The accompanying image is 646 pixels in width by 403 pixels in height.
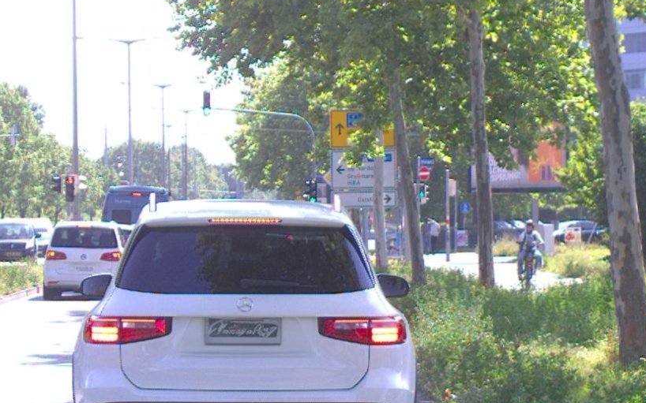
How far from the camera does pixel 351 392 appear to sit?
13.6m

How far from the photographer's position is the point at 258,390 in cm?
1351

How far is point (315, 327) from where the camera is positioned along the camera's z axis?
13.6 m

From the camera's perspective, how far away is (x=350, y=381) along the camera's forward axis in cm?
1356

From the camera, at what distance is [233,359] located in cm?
1354
